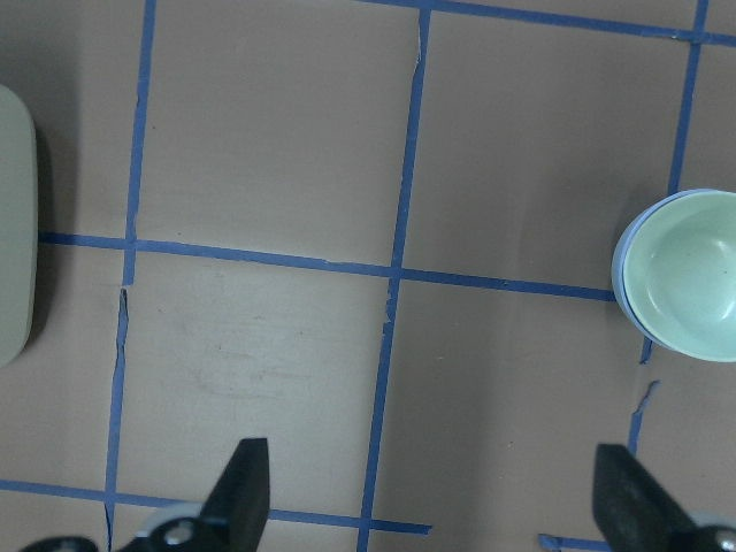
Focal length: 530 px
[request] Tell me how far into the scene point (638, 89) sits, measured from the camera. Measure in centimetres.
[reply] Around 47.6 centimetres
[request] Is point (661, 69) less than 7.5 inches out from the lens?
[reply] No
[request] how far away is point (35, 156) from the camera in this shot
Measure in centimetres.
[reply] Around 46.4 centimetres
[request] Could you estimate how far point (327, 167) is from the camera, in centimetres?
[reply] Around 48.2 centimetres
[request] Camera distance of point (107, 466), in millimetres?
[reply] Around 507 millimetres
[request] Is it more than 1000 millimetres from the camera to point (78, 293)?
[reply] No
